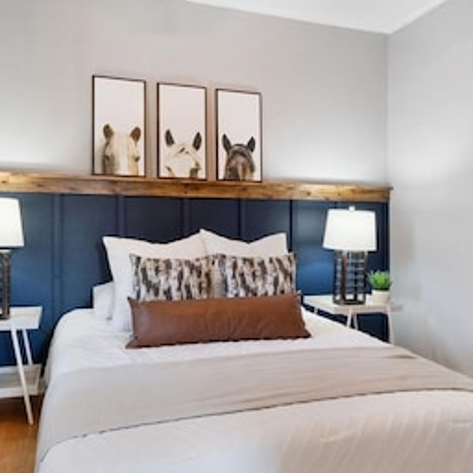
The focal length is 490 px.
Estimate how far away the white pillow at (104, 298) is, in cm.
289.2
